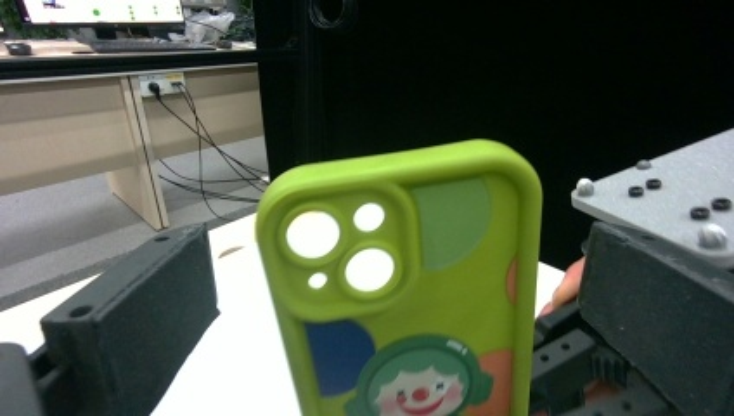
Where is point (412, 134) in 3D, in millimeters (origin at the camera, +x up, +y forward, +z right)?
(245, 1237, 155)

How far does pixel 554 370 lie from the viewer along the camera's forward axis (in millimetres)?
152

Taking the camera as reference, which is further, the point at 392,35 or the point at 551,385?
the point at 392,35

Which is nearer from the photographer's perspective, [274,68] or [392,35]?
[392,35]

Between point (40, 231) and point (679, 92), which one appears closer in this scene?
point (679, 92)

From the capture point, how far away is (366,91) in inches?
51.41

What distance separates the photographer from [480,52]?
3.276 feet

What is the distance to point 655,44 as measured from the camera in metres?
0.750

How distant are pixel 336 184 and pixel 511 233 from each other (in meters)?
0.046

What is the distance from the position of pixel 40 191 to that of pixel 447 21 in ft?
7.279

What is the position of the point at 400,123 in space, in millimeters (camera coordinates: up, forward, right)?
(283, 1256, 117)

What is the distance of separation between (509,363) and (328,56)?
4.571 feet

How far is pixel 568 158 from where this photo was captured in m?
0.925

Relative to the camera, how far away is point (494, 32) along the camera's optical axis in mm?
957

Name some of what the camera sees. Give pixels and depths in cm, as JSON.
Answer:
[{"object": "case", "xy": [407, 286], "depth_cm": 9.6}]

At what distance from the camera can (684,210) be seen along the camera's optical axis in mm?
111

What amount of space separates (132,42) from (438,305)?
6.445 ft

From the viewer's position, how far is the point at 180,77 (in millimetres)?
1506
